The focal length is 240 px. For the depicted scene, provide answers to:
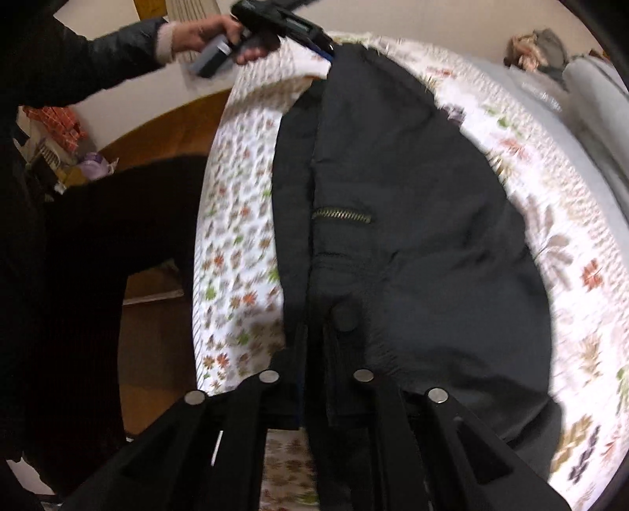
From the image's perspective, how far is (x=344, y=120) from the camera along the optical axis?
0.723ft

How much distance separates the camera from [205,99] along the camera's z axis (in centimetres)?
106.0

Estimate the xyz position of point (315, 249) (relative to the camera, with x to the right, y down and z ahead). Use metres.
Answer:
(0.001, -0.014, 0.173)

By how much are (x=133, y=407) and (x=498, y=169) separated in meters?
1.236

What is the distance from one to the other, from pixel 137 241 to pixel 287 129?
0.781ft

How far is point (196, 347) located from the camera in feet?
0.603

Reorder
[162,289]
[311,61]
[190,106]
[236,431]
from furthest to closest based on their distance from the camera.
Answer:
1. [190,106]
2. [162,289]
3. [311,61]
4. [236,431]

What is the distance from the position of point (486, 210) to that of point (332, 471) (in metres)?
0.241

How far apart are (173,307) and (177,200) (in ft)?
2.038

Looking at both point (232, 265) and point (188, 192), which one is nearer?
point (232, 265)

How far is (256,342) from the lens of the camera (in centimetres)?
18.2

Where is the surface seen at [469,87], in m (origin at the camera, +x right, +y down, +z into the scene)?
(0.382, -0.445, 0.374)

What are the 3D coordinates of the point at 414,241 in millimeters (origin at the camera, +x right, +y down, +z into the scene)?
(78, -21, 175)

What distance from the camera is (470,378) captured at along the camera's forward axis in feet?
0.438

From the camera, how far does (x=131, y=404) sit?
61.2 cm

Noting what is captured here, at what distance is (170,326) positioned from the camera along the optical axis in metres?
0.729

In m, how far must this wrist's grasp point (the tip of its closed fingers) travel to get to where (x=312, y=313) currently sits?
0.023

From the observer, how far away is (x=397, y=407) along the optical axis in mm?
60

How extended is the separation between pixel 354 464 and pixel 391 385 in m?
0.100

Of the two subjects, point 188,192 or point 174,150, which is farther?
point 174,150

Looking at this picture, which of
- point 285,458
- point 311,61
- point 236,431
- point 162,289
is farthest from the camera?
point 162,289

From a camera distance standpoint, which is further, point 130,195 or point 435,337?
point 130,195

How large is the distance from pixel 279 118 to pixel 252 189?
13.7 centimetres

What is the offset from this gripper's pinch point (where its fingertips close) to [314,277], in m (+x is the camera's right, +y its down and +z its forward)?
(-0.001, -0.030, 0.034)

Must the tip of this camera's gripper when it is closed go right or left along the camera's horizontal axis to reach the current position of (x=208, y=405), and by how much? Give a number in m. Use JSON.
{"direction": "left", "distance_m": 0.036}

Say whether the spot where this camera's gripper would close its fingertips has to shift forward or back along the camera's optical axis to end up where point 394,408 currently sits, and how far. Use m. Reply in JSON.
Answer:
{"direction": "back", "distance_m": 0.069}

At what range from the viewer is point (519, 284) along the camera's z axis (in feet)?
0.476
